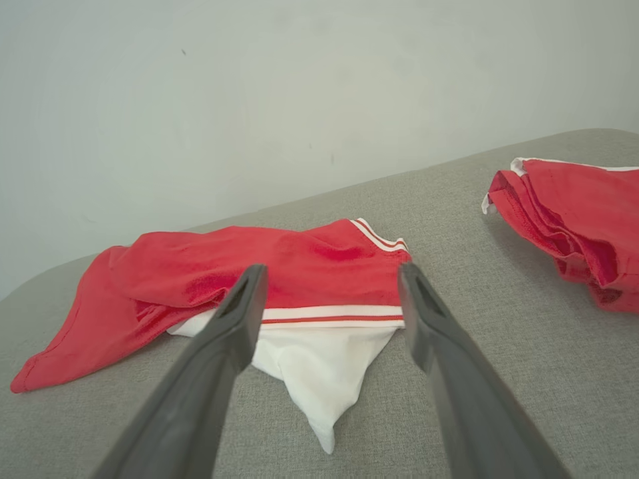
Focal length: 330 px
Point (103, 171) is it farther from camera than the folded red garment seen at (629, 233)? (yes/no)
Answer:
Yes
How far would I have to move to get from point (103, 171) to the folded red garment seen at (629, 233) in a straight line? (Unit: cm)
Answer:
80.1
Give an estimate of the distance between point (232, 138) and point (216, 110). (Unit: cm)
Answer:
5.3
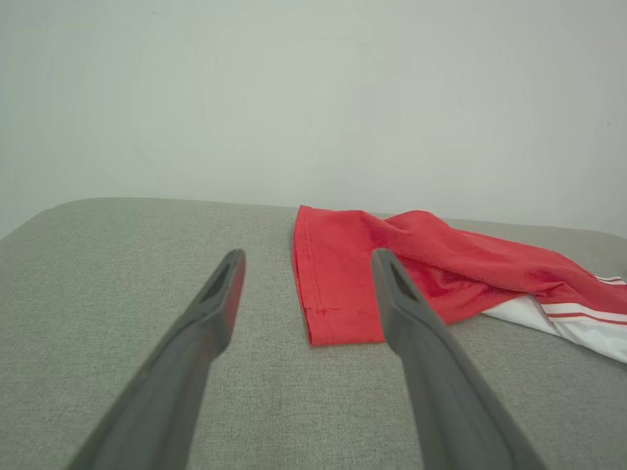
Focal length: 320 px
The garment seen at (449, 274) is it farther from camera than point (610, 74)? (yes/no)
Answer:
No
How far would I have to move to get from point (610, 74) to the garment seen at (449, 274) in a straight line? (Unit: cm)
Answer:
65.8
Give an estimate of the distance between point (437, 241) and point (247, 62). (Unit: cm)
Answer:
43.5
